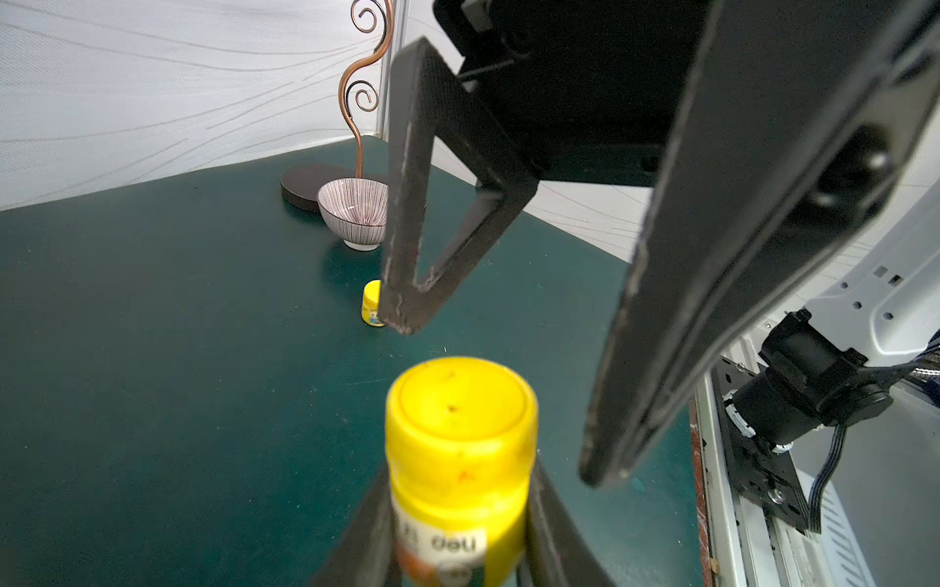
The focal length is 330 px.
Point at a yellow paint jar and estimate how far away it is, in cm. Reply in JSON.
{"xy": [461, 408], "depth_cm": 6.8}
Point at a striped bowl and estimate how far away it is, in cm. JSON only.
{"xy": [354, 200], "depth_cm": 45.1}
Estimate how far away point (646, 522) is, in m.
0.272
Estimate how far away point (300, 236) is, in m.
0.422
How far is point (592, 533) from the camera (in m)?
0.255
